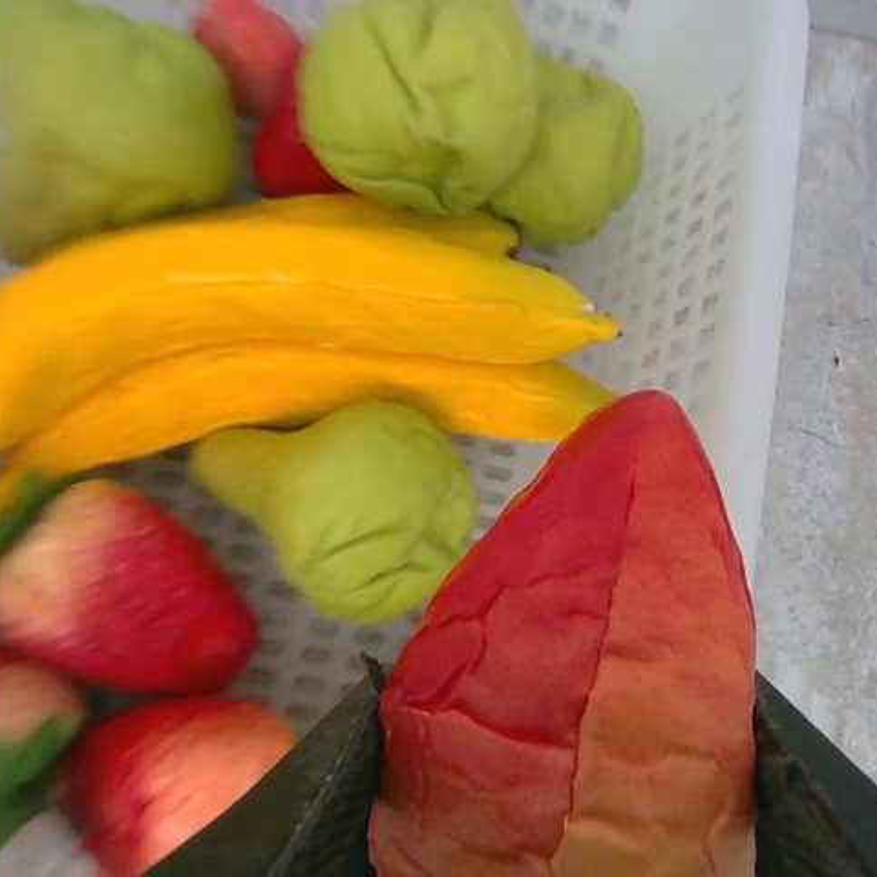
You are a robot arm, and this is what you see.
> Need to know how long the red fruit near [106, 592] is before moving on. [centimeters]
6.8 cm
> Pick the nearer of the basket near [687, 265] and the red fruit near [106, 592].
the red fruit
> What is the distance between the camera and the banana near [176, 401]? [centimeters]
21.4 cm
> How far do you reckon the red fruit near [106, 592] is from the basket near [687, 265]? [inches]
7.5 in
